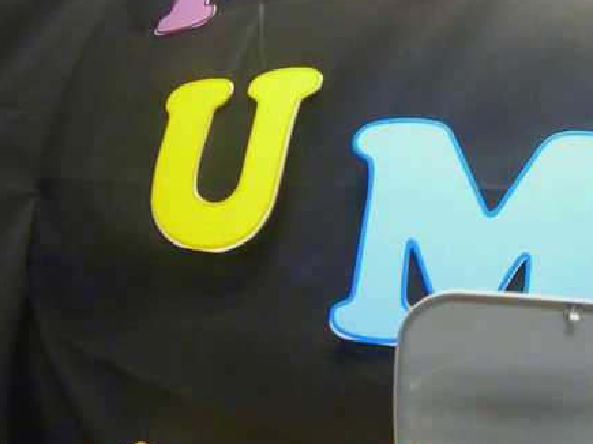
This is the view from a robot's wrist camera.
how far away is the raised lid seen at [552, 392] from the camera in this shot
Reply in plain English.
The estimated depth of the raised lid seen at [552, 392] from the camera is 18.7 centimetres.
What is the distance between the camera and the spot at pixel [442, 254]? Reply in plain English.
The z-distance from the camera to the spot at pixel [442, 254] is 45.9 centimetres.
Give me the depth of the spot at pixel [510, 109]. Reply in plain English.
The spot at pixel [510, 109] has a depth from the camera of 45.2 centimetres.
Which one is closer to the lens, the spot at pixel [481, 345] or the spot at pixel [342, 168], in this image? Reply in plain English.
Comparing the spot at pixel [481, 345] and the spot at pixel [342, 168], the smaller distance from the camera belongs to the spot at pixel [481, 345].
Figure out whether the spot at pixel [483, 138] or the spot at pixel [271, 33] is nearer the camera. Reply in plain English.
In this photo, of the spot at pixel [271, 33] and the spot at pixel [483, 138], the one closer to the camera is the spot at pixel [483, 138].
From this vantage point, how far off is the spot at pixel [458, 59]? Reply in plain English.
The image puts the spot at pixel [458, 59] at a depth of 50.0 centimetres.
